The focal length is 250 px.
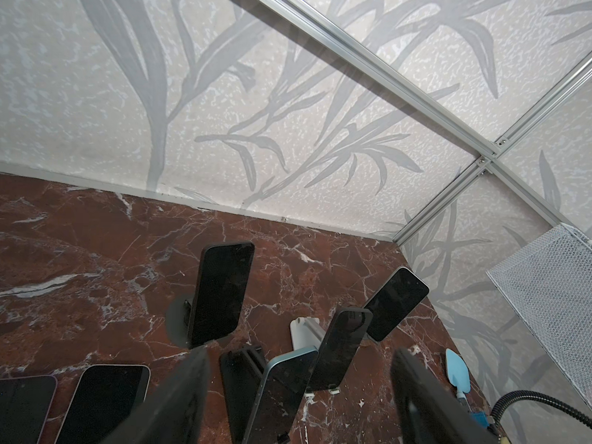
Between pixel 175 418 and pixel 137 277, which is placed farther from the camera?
pixel 137 277

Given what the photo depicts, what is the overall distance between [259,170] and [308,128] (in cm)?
14.0

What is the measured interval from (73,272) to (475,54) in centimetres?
80.3

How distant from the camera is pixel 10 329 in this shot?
29.6 cm

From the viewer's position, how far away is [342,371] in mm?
413

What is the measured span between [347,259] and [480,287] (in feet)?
1.307

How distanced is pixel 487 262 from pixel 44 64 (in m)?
1.018

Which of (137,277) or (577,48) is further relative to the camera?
(577,48)

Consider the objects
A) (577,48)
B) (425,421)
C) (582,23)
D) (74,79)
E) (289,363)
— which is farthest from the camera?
(577,48)

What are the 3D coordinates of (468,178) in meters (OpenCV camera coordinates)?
(0.529, -0.124, 0.750)

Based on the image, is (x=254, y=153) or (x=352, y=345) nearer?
(x=352, y=345)

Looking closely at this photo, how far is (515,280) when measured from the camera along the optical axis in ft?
1.850

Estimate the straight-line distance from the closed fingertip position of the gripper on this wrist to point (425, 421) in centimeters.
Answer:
4.3

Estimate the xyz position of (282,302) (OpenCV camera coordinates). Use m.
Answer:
(-0.027, 0.150, 0.502)

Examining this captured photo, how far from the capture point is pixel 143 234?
0.448 meters

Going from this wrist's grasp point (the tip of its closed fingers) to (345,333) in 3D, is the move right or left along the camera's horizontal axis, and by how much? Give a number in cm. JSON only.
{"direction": "right", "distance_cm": 7.6}

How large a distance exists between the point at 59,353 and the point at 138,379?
9.5cm

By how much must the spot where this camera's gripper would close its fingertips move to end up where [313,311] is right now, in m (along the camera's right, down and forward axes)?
(0.037, 0.126, 0.432)

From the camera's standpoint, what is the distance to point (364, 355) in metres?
0.519

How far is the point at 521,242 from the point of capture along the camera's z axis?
645mm

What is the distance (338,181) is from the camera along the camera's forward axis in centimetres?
66.7

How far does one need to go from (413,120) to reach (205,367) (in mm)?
644

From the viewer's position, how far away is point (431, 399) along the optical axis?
0.222 ft

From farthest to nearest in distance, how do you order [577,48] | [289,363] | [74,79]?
[577,48]
[74,79]
[289,363]

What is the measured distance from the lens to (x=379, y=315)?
49.1cm

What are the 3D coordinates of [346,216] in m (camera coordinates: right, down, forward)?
(0.160, -0.016, 0.782)

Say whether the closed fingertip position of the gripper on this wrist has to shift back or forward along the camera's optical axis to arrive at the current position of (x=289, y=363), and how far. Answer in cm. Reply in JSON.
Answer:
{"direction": "forward", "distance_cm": 18.3}
